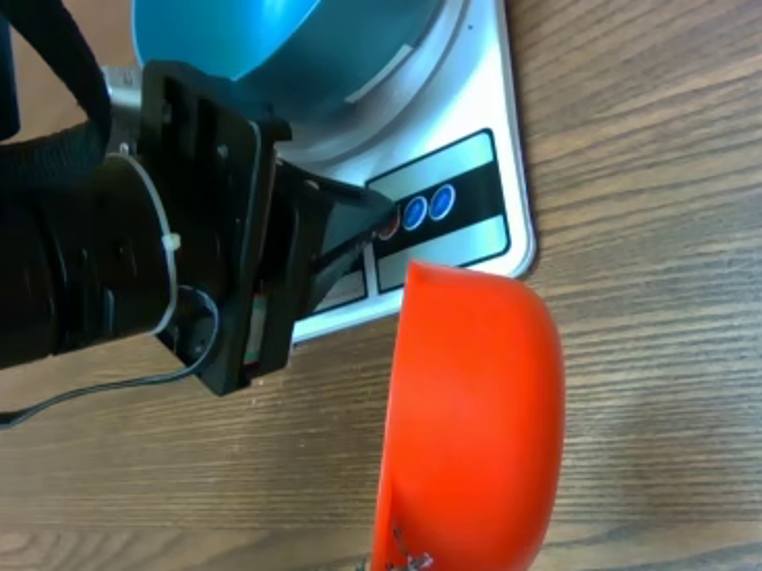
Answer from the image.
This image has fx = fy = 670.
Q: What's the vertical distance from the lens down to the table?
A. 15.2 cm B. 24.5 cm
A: B
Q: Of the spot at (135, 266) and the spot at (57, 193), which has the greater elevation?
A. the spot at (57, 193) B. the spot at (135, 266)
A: A
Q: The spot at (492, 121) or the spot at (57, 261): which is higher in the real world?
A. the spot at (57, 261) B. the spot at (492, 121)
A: A
